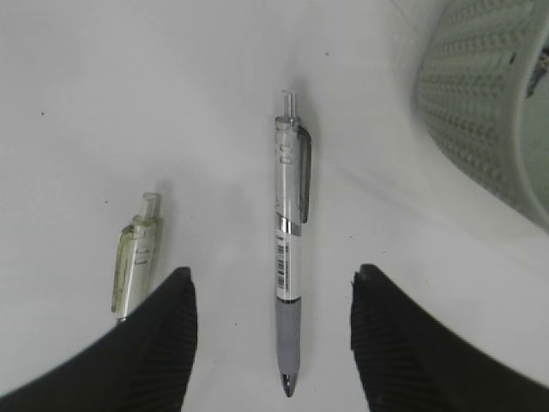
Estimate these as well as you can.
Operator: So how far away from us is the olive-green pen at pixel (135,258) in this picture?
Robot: 18 cm
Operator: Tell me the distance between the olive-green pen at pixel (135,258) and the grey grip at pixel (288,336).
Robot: 8 cm
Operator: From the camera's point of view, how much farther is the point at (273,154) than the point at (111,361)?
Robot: 11 cm
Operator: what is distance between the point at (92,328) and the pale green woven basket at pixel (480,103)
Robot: 19 cm
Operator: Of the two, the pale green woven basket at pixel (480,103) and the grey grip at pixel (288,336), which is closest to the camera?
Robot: the pale green woven basket
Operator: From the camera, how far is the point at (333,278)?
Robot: 20 cm
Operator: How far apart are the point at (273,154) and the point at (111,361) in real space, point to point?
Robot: 12 cm
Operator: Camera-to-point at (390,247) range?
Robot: 20 cm
